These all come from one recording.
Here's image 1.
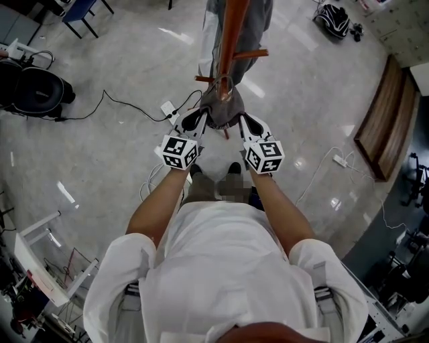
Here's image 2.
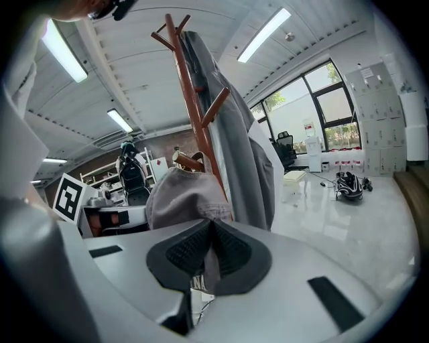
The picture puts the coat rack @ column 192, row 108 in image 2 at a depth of 21 cm.
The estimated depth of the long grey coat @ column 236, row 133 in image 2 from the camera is 24 cm.
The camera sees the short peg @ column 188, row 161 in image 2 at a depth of 16 cm.
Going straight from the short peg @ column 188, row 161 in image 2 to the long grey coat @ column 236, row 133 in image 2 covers 15 cm.
